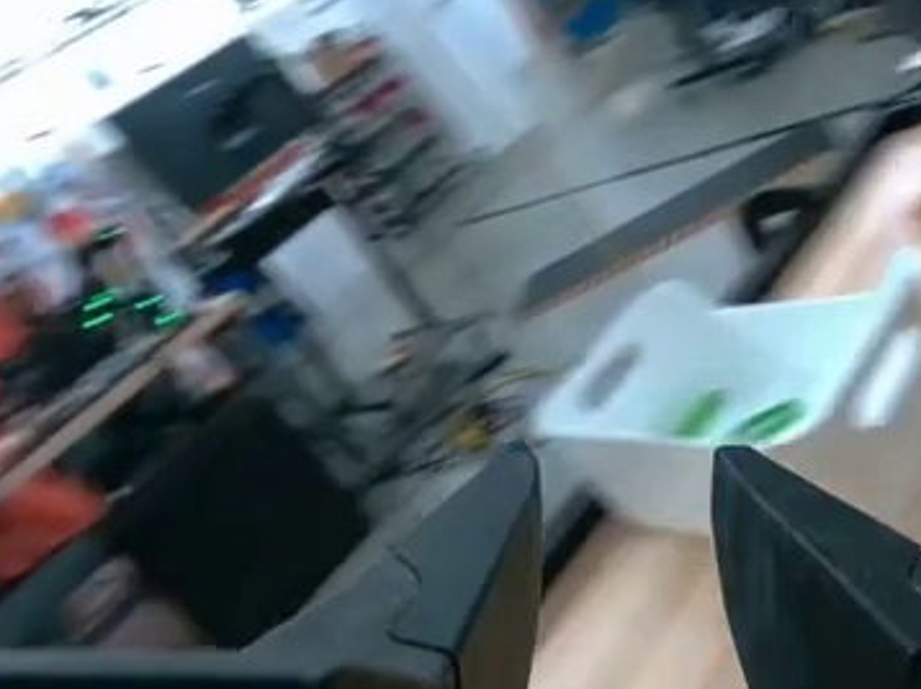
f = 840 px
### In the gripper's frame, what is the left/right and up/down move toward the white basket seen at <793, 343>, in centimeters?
Right by 13 centimeters / down by 11 centimeters.

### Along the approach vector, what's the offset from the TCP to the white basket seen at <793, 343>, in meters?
0.35 meters.

